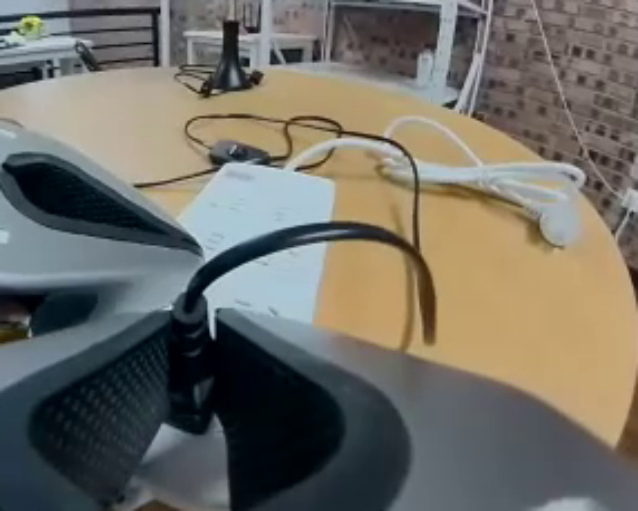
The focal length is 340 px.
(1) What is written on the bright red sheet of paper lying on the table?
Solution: The sheet is white, not red, and its print is too blurry to read.
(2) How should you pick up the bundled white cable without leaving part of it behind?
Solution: Grip the bundle around its middle.
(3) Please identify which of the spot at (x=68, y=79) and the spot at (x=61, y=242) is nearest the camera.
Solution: the spot at (x=61, y=242)
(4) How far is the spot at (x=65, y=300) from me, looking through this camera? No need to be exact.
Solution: 3 inches
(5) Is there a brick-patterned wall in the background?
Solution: Yes, there is.
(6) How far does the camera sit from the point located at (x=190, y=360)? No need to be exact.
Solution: 4 inches
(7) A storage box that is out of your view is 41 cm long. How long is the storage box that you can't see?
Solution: 41 cm
